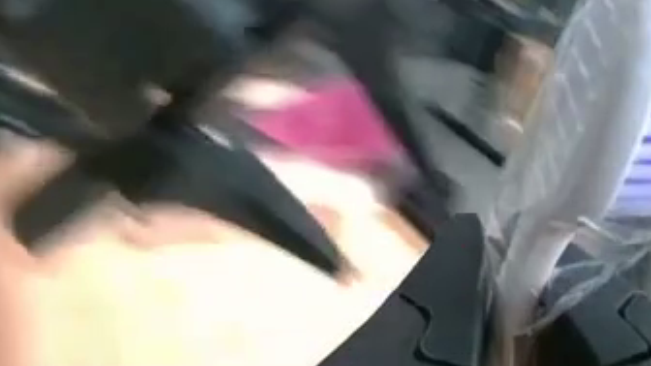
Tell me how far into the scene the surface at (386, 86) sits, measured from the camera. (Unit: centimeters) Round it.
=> 22cm
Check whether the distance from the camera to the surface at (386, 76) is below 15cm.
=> nope
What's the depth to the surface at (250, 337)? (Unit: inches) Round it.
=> 17in
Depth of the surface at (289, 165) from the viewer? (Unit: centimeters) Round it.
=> 60cm
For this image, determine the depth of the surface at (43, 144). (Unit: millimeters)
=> 569mm
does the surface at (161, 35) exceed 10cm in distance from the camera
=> yep
